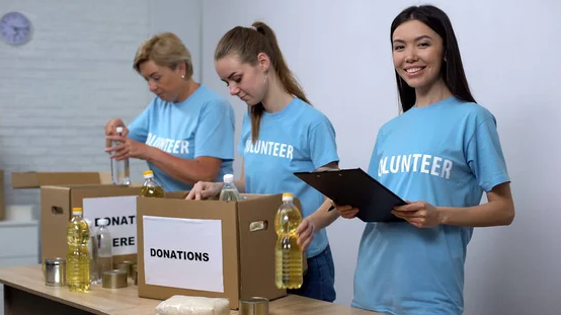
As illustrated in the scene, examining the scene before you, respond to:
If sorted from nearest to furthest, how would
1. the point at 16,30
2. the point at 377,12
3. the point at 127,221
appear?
the point at 127,221
the point at 377,12
the point at 16,30

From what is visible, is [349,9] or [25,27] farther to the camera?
[25,27]

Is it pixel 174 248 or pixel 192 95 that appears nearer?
pixel 174 248

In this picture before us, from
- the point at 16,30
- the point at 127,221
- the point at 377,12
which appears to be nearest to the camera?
the point at 127,221

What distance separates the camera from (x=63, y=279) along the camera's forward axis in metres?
2.59

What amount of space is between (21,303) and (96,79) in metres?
2.93

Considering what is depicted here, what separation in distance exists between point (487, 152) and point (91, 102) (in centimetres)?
400

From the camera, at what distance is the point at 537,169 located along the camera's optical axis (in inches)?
110

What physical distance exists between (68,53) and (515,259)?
368 cm

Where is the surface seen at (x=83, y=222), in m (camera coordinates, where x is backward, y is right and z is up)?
(-2.54, -0.65, -0.21)

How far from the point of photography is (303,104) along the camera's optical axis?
8.41ft

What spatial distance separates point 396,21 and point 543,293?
1191 millimetres

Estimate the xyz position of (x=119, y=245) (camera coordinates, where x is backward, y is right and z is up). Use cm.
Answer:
(-273, -57, -31)

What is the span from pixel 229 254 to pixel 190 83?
46.2 inches

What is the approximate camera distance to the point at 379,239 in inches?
86.6

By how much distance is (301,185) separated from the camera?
99.0 inches

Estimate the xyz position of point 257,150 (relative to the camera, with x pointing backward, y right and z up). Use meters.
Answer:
(-2.60, -0.08, 0.02)

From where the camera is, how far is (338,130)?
13.0ft

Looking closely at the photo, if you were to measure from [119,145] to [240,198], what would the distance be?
69cm

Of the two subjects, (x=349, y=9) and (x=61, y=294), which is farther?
(x=349, y=9)

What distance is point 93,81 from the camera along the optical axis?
5539mm

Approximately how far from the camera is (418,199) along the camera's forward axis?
211 cm

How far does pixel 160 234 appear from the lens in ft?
7.44
